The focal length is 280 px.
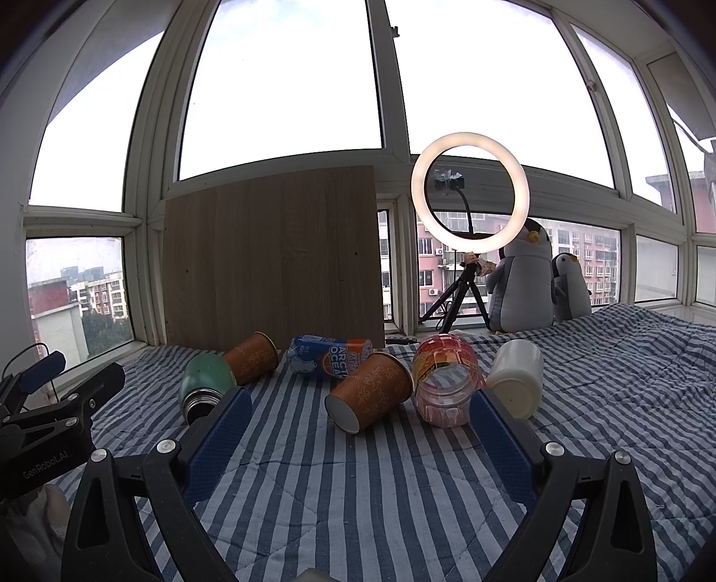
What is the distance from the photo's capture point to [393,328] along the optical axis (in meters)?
0.682

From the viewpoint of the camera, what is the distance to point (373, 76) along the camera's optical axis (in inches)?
21.86

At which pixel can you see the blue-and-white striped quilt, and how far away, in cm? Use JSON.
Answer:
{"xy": [358, 493], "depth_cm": 19.4}

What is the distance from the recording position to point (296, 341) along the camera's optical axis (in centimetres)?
42.2

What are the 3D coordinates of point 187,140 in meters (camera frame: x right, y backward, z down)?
(-0.505, -0.583, -0.500)

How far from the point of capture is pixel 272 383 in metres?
0.411

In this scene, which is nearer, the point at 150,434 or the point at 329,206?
the point at 150,434

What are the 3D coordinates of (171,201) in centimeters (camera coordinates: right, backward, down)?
(-49.5, -56.5, -28.8)

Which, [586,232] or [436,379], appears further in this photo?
[586,232]

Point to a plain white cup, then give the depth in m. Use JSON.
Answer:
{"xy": [515, 378], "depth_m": 0.252}

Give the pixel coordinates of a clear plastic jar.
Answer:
(445, 387)

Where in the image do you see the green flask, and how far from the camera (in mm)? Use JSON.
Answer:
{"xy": [204, 388], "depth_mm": 264}

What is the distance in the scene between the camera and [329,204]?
564 mm

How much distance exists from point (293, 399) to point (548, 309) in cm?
60.7

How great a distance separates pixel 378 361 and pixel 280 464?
158mm

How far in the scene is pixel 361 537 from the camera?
147 mm

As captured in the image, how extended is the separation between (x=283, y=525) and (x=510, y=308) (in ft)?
2.034

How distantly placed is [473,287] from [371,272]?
0.234 metres

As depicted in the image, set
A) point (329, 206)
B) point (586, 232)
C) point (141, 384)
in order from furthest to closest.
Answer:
point (586, 232) → point (329, 206) → point (141, 384)

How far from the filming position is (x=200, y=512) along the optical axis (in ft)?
0.502

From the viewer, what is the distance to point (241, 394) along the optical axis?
10.2cm
